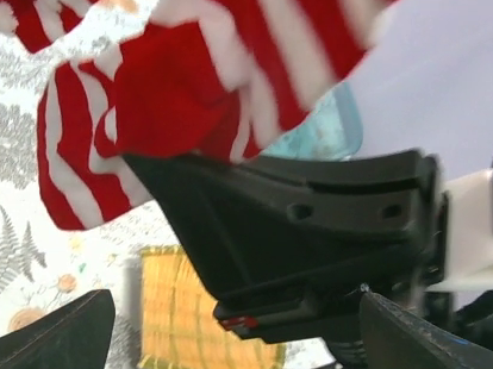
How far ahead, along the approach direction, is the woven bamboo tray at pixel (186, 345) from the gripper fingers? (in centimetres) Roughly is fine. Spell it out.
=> sixteen centimetres
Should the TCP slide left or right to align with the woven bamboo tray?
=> left
